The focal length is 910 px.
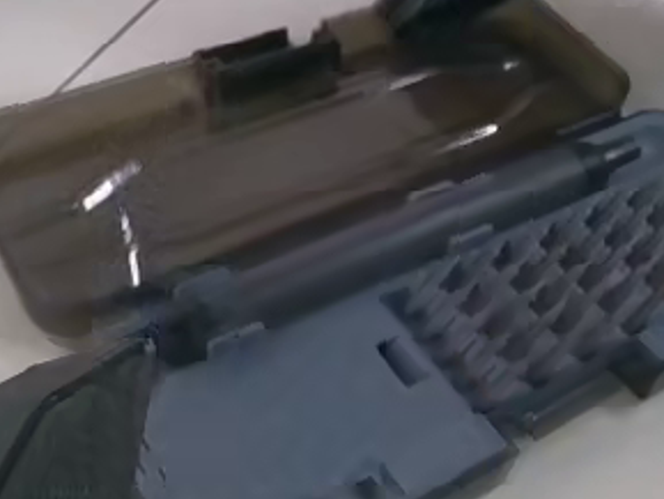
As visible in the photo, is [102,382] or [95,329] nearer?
[102,382]

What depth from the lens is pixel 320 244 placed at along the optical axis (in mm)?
236

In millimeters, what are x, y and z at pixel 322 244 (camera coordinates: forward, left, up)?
(236, 2, 1)

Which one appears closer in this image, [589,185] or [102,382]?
[102,382]

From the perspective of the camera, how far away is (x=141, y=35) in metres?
0.329

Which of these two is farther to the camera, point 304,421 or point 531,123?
point 531,123

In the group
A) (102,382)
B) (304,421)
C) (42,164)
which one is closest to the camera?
(102,382)

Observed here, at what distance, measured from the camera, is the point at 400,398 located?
213mm

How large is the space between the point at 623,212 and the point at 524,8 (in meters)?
0.105

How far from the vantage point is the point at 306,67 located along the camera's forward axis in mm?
307

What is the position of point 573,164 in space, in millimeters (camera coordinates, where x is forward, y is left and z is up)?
(265, -71, 25)

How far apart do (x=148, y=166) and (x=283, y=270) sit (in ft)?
0.218

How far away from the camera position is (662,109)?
0.291 metres

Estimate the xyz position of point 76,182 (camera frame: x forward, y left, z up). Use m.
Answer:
(0.265, 0.072, 0.019)

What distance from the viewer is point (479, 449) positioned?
0.674 feet

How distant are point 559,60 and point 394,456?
171 mm

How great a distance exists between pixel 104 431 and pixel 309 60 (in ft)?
0.769

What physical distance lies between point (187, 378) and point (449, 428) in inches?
2.44

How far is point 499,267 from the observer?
0.793ft

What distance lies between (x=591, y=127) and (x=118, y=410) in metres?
0.227

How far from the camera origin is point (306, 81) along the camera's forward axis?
30.5 centimetres

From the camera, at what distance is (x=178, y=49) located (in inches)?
12.78

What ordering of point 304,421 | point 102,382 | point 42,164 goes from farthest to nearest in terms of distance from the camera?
point 42,164, point 304,421, point 102,382
